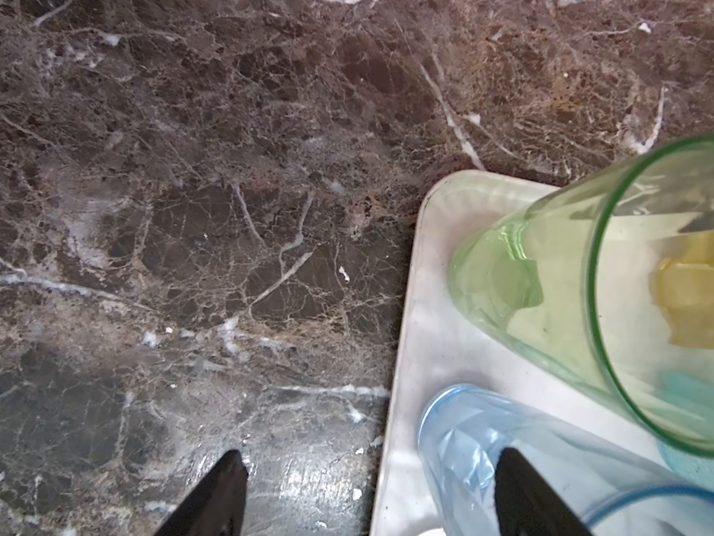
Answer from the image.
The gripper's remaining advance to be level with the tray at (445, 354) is 12.4 centimeters.
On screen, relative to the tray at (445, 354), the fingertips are lower.
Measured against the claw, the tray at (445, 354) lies right.
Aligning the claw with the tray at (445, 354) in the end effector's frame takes 5.0 centimeters to the right and 7.4 centimeters down.
